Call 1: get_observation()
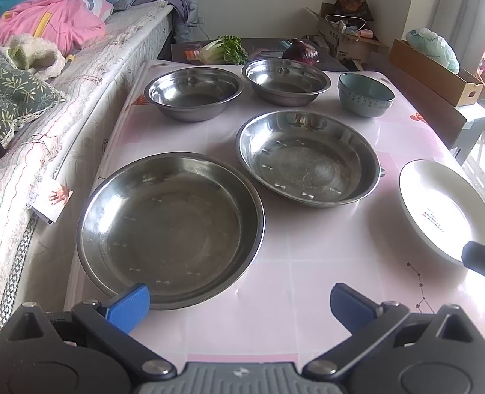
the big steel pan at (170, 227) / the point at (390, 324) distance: 10.6 inches
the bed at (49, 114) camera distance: 14.7 inches
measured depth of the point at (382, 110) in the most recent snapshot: 18.3 inches
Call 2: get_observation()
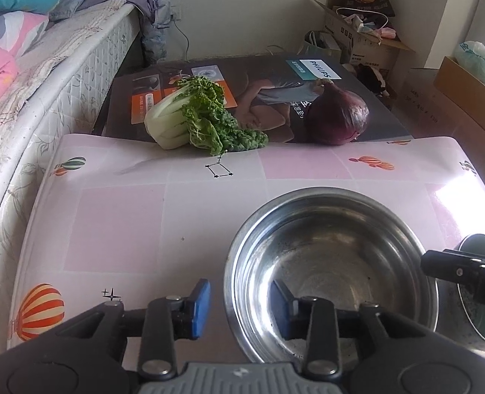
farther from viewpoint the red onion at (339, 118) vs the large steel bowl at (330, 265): The red onion
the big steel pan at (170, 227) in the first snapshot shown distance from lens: 12.2 inches
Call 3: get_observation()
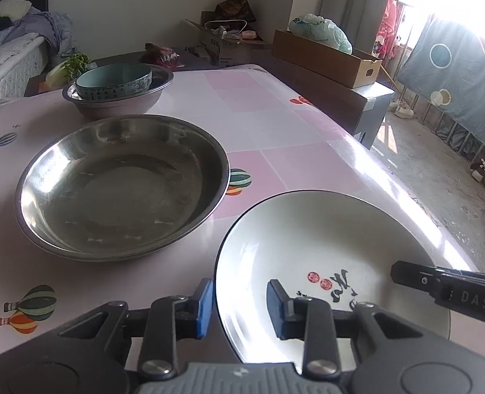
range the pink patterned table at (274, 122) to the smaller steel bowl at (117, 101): 8.9 inches
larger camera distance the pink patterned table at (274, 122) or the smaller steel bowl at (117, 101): The pink patterned table
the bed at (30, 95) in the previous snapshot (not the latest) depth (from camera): 14.8 inches
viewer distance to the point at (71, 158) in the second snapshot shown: 13.1 inches
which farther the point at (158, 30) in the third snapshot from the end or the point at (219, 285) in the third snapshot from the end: The point at (158, 30) in the third snapshot from the end
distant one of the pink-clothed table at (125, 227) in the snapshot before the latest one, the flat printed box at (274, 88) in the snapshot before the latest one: The flat printed box
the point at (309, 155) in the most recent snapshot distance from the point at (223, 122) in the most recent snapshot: 5.1 inches
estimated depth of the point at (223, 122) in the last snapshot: 15.4 inches
